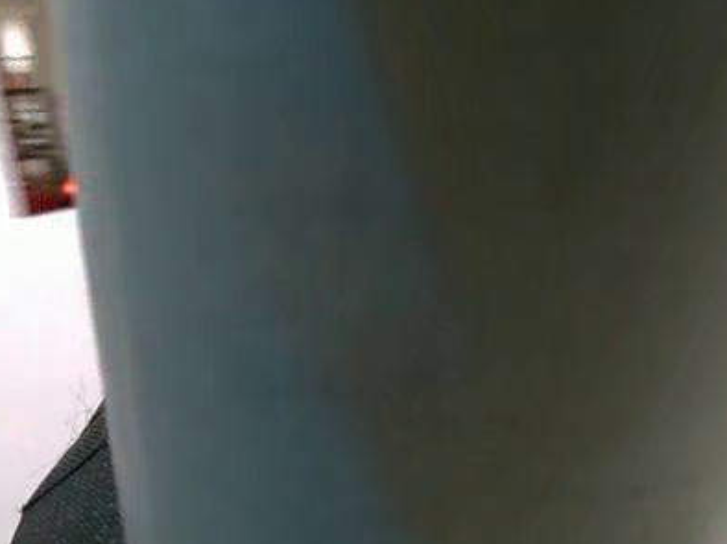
Input: Depth to point (652, 24), please. I need it in inches. Roughly is fine.
Output: Maybe 2in.
Input: how far away is point (253, 238) from the camera in this shot
I need it in inches. Roughly is fine.
Output: 2in from the camera.
Input: Depth reading at point (266, 284)? I need it in inches. Roughly is fine.
Output: I'd say 2in.
Input: Tell me if point (539, 100) is nearer to the camera than 3in. (Y/N)
Output: Y
Input: For this image, determine the depth of point (624, 89). I need it in inches. Roughly is fine.
Output: Approximately 2in.
Input: What's the distance from my viewpoint to point (382, 211)? I need it in inches. Roughly is fine.
Output: Looks like 2in.
Input: How far does point (423, 522) lie from the point of view of this shot? I need it in inches. Roughly is fine.
Output: The camera is 2in from point (423, 522).
